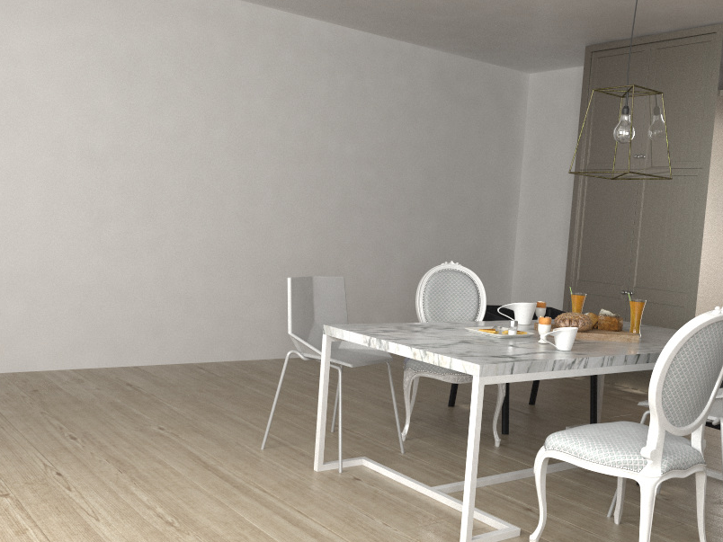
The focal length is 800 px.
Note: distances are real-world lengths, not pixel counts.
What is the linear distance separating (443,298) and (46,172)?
2.40 meters

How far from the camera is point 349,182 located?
5835 millimetres

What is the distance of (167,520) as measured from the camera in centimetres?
254

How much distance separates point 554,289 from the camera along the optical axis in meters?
6.56

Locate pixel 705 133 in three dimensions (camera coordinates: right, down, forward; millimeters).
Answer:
(2157, -862, 4963)

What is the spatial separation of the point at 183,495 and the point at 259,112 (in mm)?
3169

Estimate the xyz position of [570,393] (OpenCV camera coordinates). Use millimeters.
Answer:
(1341, 784, 5077)

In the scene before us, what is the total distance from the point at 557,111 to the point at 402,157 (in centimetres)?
146

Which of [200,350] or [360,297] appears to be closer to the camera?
[200,350]

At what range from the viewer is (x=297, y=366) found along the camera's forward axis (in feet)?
17.6

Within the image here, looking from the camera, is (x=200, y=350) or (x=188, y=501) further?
(x=200, y=350)

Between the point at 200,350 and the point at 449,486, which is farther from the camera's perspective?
the point at 200,350

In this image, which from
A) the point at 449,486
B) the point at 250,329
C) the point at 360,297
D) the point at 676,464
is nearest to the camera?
the point at 676,464

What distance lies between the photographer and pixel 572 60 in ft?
20.4

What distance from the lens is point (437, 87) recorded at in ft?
20.5

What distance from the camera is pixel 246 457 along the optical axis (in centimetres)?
327

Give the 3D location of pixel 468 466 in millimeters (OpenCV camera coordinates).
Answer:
(332, 603, 2452)

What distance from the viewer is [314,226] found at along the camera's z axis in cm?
569

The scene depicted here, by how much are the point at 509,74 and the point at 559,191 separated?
3.55 feet

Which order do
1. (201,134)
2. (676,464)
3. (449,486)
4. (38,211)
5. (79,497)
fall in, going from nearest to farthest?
(676,464) → (79,497) → (449,486) → (38,211) → (201,134)

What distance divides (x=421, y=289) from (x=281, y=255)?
178 cm

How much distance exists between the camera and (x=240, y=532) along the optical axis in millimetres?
2486

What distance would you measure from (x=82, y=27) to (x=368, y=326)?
2.74 m
